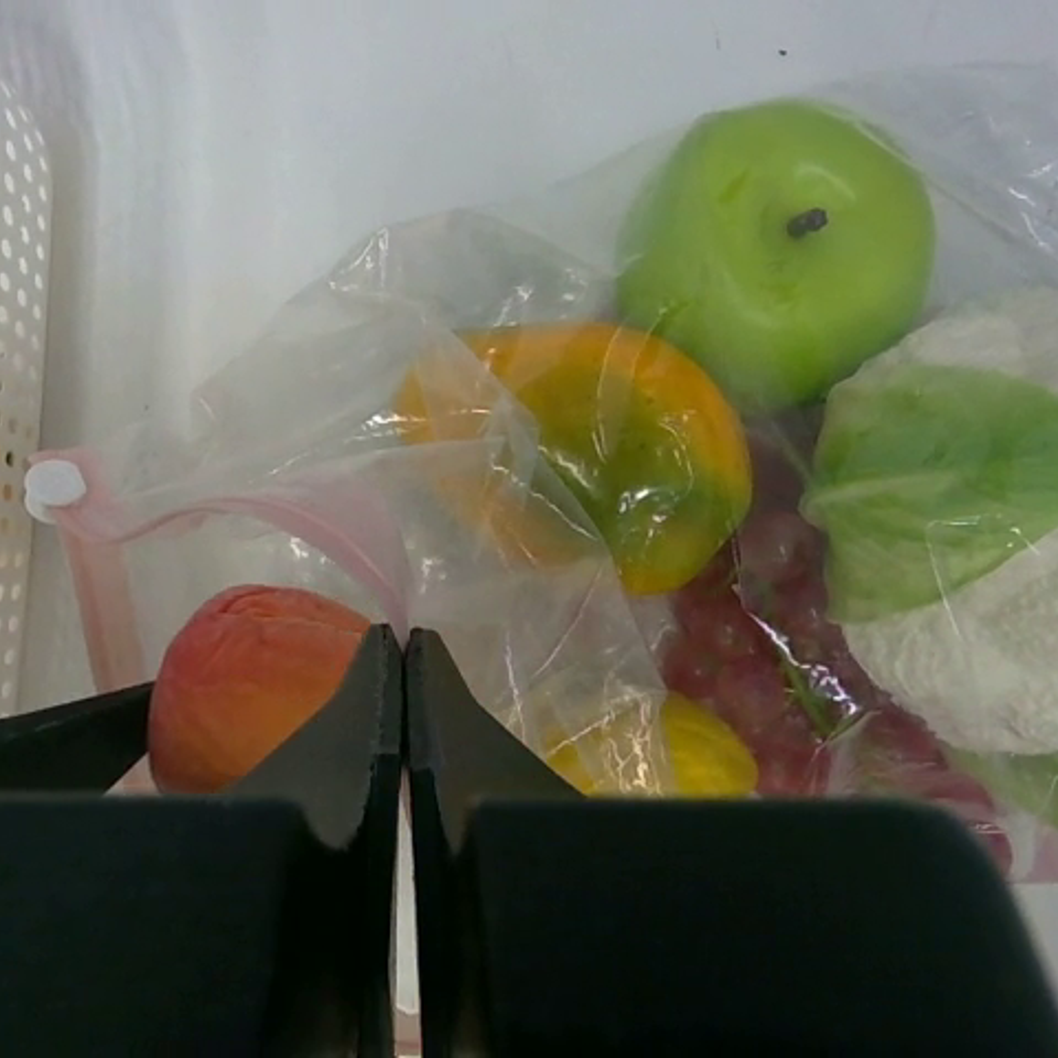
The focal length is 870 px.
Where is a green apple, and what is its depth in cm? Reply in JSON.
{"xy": [781, 236], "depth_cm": 20.6}
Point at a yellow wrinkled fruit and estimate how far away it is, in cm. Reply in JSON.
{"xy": [710, 765], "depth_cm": 21.3}
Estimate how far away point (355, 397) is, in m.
0.276
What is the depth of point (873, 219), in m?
0.205
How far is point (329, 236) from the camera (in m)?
0.304
